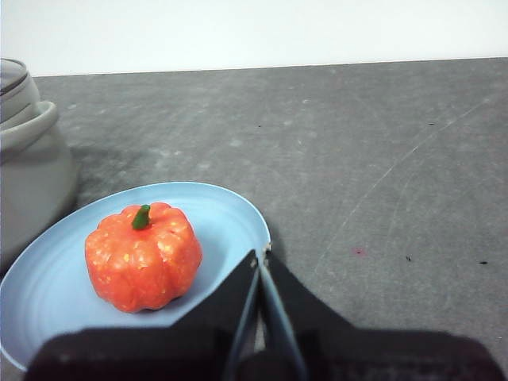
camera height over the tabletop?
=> It's 21.4 cm up.
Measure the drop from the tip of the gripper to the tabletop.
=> The drop is 11.7 cm.
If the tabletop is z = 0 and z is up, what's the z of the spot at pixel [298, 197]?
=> Its height is 0.0 cm.
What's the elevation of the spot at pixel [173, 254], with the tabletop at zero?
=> It's 5.0 cm up.
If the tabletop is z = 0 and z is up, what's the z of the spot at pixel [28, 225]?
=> Its height is 4.1 cm.
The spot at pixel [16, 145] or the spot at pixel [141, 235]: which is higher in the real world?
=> The spot at pixel [16, 145] is higher.
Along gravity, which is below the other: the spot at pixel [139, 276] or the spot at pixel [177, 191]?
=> It's the spot at pixel [177, 191].
